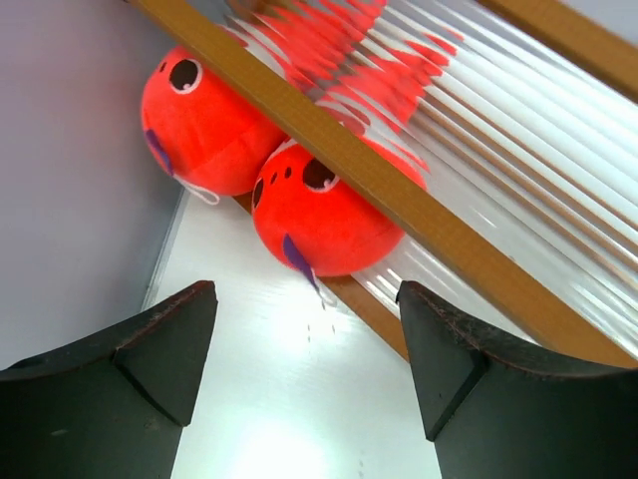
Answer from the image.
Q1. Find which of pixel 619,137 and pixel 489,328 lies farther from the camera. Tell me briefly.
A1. Of pixel 619,137 and pixel 489,328, the more remote from the camera is pixel 619,137.

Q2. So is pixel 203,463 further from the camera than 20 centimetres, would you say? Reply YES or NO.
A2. YES

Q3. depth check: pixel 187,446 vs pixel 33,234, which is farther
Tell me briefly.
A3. Of the pair pixel 187,446 and pixel 33,234, the one farther out is pixel 187,446.

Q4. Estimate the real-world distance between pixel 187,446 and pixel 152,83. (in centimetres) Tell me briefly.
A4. The 3D distance between pixel 187,446 and pixel 152,83 comes to 27.8 centimetres.

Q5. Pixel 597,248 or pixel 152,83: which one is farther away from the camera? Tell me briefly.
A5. Comparing how far pixel 597,248 and pixel 152,83 are from the camera, the farther is pixel 597,248.

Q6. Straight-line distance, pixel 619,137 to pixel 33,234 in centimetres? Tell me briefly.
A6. Measured in 3D, the distance from pixel 619,137 to pixel 33,234 is 43.1 centimetres.

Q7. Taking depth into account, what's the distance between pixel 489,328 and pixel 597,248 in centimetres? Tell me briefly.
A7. Measured point to point, pixel 489,328 and pixel 597,248 are 27.7 centimetres apart.

